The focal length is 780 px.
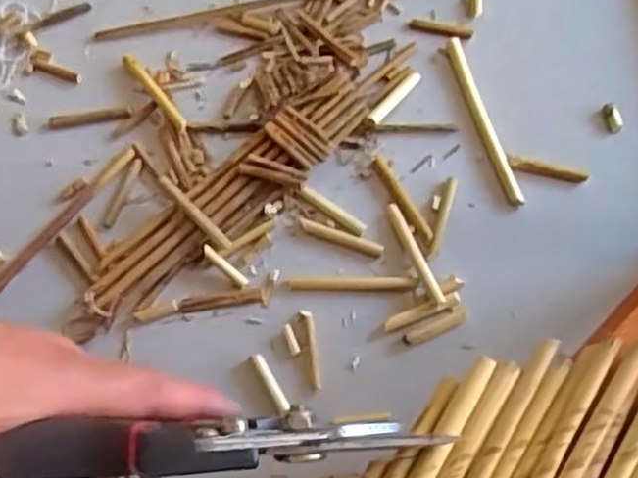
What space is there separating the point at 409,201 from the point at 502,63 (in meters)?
0.138

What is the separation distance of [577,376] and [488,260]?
0.898ft

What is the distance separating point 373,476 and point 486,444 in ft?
0.148

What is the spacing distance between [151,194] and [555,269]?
0.302m

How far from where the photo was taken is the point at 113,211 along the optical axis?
0.587m

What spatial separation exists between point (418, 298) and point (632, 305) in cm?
25.0

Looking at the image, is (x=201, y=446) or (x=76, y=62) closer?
(x=201, y=446)

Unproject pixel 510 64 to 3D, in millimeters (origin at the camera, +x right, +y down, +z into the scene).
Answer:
(150, -137, 613)

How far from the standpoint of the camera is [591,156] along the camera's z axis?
23.11 inches

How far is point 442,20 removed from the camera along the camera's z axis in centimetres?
62.9

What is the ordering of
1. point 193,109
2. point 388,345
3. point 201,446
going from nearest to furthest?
point 201,446, point 388,345, point 193,109

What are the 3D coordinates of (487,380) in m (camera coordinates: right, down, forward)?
(0.065, 0.055, 0.298)

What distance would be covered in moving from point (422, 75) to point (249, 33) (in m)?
0.140

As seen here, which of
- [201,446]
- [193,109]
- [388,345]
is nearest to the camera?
[201,446]

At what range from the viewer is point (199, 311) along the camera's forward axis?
1.851 ft

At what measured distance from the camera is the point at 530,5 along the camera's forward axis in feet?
2.054

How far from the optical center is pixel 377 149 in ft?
1.946

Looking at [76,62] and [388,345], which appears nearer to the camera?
[388,345]

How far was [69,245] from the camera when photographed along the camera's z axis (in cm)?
58.3

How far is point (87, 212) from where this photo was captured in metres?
0.586

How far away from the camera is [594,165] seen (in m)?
0.584

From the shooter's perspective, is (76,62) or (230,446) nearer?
(230,446)

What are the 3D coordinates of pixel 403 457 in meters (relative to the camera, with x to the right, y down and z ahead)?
(0.032, 0.084, 0.296)
